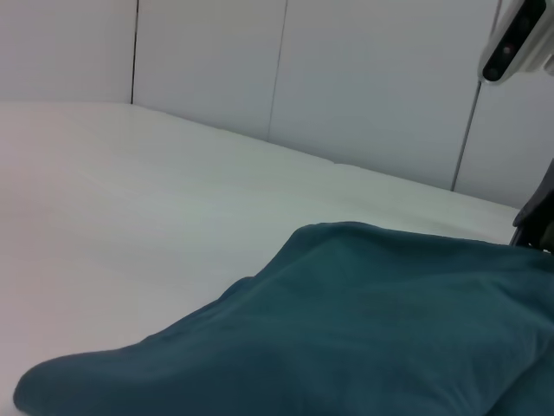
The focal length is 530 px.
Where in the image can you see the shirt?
(363, 339)

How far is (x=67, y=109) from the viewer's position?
1038mm

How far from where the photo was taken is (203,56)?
1107 mm

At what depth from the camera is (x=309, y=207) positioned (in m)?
0.646

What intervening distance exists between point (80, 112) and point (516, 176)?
792 mm

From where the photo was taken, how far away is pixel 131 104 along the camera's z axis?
1236 mm

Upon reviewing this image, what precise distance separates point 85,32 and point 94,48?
39 millimetres

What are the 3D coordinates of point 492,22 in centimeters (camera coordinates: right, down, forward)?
(33.0, -28.3, 79.5)

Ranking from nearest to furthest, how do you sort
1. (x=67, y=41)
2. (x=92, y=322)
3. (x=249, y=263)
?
(x=92, y=322) → (x=249, y=263) → (x=67, y=41)

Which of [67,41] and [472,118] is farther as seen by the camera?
[67,41]

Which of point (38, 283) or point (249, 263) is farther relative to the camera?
point (249, 263)

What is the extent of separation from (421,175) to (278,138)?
29.7cm

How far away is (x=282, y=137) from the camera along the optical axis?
1041 mm

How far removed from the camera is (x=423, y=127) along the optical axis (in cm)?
87.9

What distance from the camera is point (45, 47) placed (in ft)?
3.395

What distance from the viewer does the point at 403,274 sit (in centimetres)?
35.7

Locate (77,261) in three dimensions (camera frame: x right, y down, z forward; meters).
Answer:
(-0.149, 0.038, 0.409)

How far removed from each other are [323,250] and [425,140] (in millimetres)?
587
